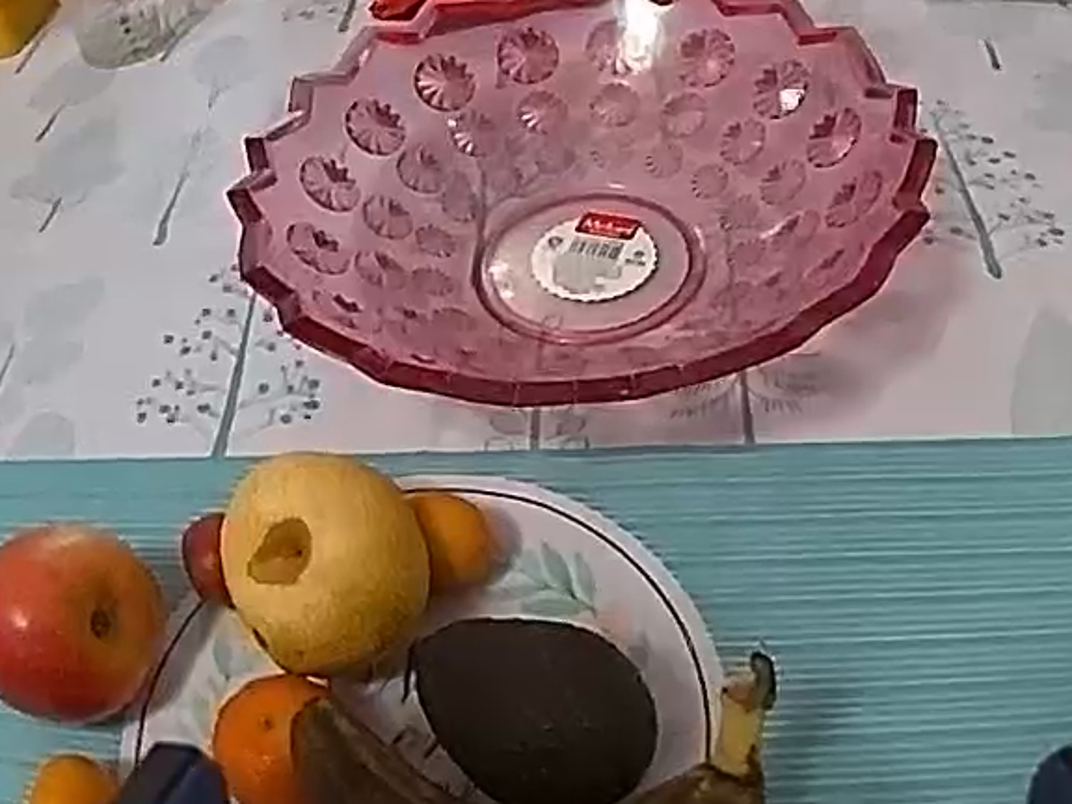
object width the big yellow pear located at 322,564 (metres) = 0.074
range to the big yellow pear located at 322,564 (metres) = 0.332
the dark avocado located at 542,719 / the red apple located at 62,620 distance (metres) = 0.158
